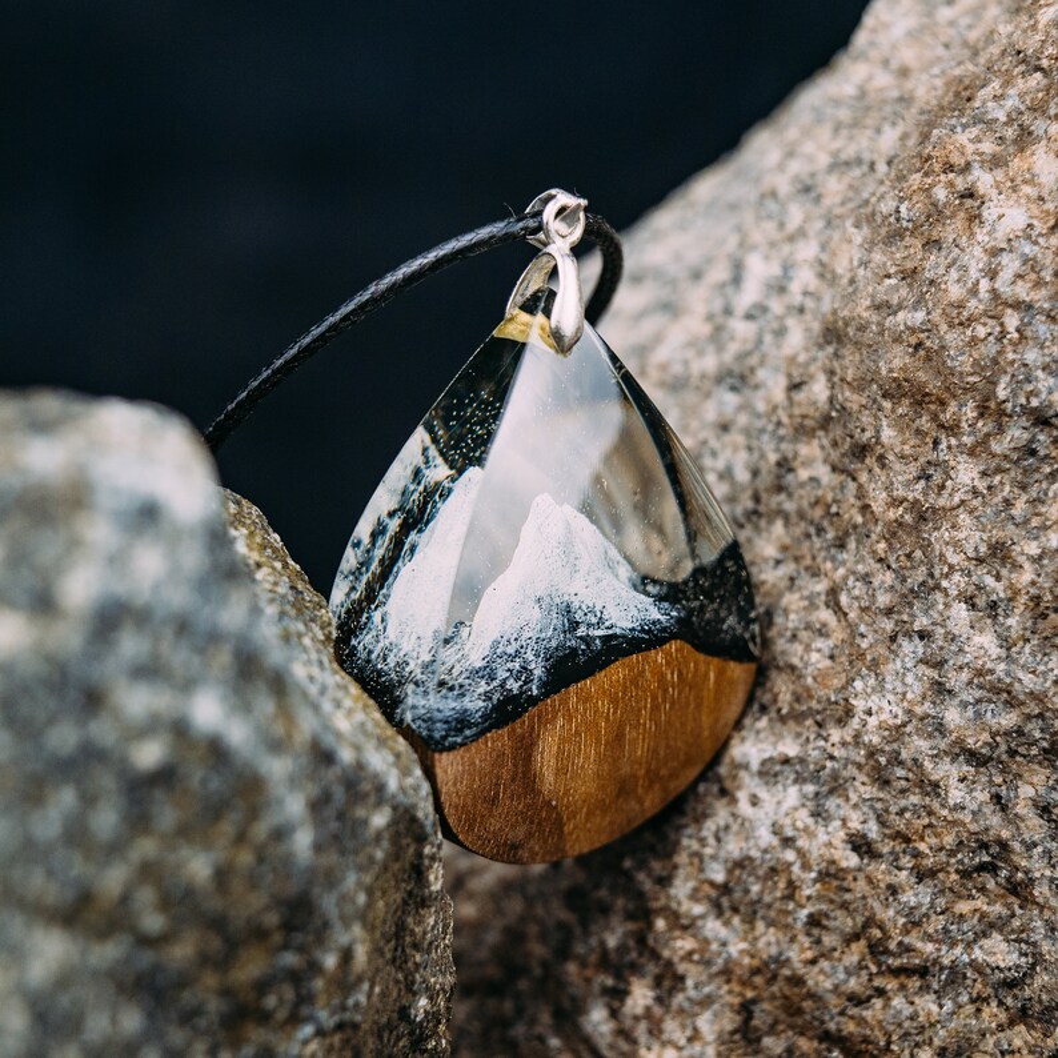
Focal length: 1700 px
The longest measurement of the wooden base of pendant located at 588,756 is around 2.5 cm.
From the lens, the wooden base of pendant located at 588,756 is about 12.1 cm away.
